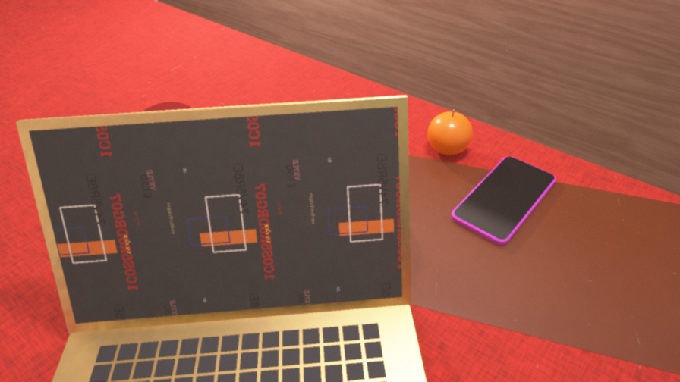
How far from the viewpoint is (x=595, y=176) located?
0.611 metres

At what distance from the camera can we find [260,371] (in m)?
0.417

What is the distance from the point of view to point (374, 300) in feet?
1.509

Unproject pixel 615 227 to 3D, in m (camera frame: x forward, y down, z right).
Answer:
(0.545, 0.043, 0.323)

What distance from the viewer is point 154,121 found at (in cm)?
40.1

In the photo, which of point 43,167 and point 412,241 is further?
point 412,241

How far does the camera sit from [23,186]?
62.6 cm

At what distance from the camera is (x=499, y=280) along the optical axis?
0.496 meters

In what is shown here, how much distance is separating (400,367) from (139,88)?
65.3 cm

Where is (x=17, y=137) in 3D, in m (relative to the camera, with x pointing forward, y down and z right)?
(0.709, -0.081, -0.491)

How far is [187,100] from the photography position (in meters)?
0.774

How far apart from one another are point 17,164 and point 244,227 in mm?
440

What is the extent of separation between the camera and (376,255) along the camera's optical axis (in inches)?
17.57

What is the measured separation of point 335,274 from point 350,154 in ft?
0.390

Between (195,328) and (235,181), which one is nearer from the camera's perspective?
(235,181)

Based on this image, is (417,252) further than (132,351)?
Yes

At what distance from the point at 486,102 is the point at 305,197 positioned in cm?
68.4
